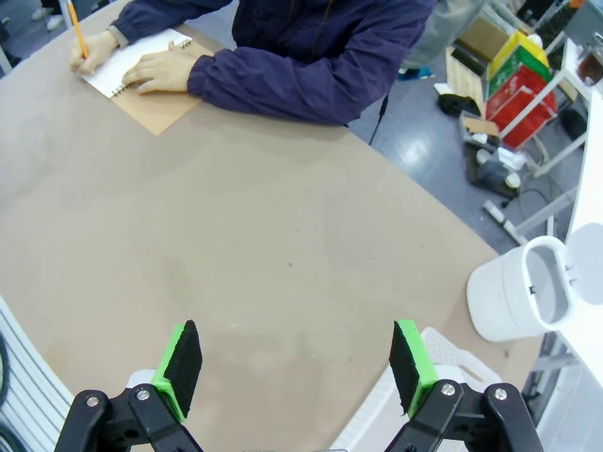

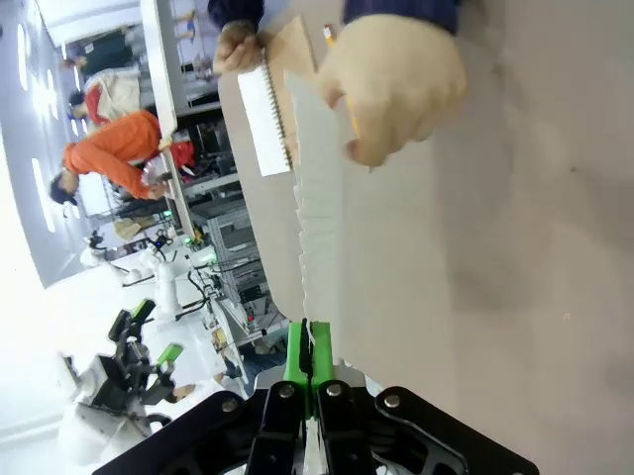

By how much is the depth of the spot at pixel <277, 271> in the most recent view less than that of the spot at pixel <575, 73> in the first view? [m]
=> 0.395 m
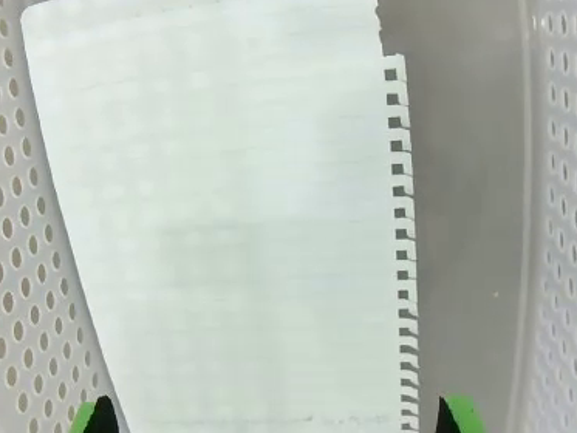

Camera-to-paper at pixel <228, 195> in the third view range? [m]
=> 0.212 m
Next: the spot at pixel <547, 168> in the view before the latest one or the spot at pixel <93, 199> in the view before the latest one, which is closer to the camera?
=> the spot at pixel <547, 168> in the view before the latest one
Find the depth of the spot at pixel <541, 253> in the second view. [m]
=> 0.243 m
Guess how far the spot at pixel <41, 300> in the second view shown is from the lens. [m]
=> 3.057 m
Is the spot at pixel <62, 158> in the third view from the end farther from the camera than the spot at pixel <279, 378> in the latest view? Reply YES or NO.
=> YES
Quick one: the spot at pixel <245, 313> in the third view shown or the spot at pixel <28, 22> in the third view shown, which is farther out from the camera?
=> the spot at pixel <245, 313> in the third view shown
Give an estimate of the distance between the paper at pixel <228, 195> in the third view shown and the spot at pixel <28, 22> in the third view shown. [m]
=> 0.105 m
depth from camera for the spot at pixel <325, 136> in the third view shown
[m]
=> 0.200 m
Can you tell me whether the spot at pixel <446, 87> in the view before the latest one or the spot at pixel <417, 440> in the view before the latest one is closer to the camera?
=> the spot at pixel <417, 440> in the view before the latest one
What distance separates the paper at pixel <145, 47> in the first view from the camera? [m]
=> 0.567 m
